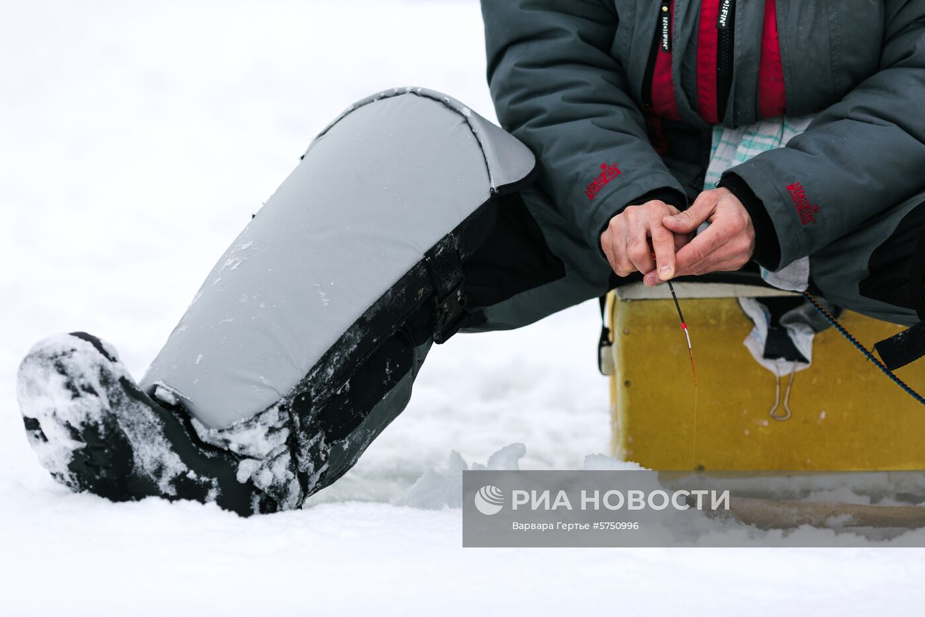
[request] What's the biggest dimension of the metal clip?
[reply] 0.08 metres
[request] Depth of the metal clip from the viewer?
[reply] 1.72 metres
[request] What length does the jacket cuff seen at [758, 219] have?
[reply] 0.11 metres
